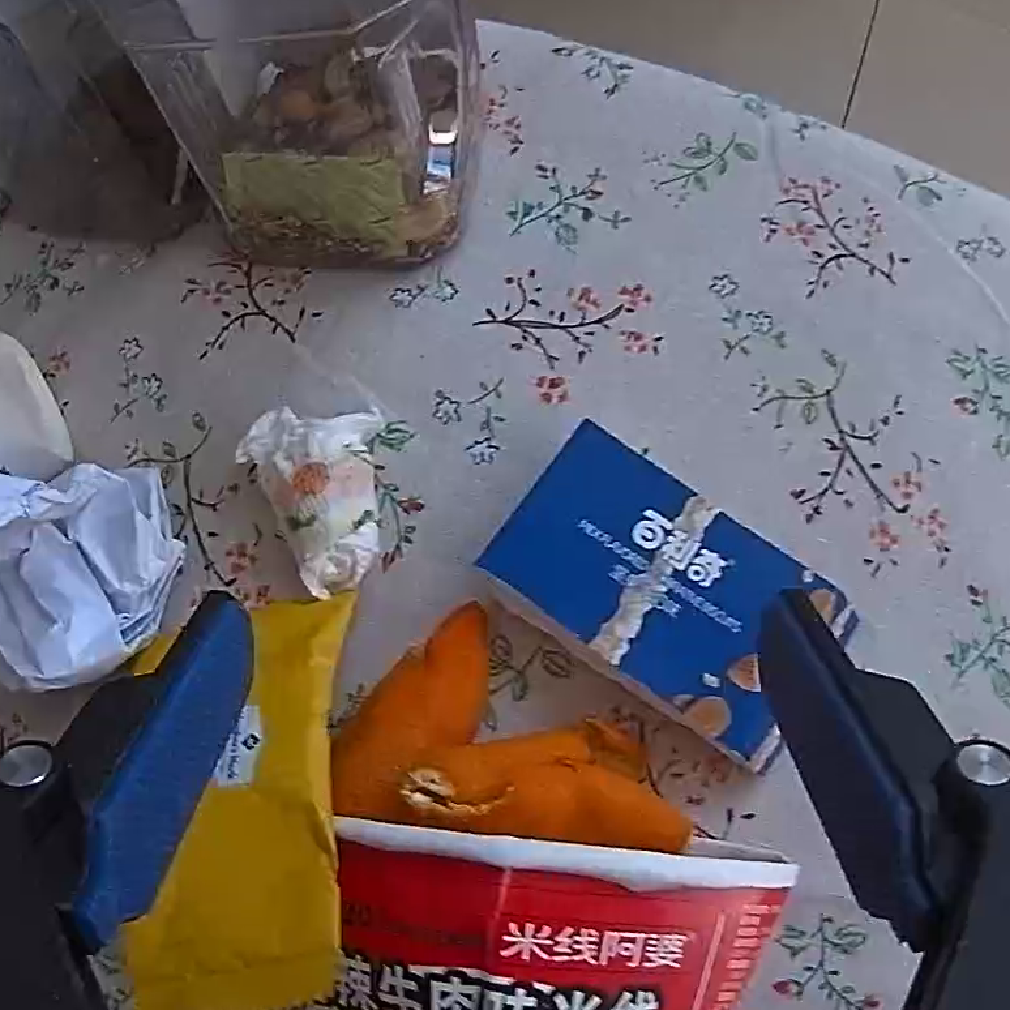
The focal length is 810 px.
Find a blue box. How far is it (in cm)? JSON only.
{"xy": [641, 576], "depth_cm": 21.4}
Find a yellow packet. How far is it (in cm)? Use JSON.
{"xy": [238, 826], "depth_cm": 15.1}
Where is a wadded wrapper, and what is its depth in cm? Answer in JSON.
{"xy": [316, 497], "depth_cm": 22.2}
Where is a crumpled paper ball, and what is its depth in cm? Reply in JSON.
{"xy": [54, 551], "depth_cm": 20.6}
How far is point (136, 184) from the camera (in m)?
0.273
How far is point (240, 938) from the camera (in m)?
0.130
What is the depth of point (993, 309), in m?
0.261
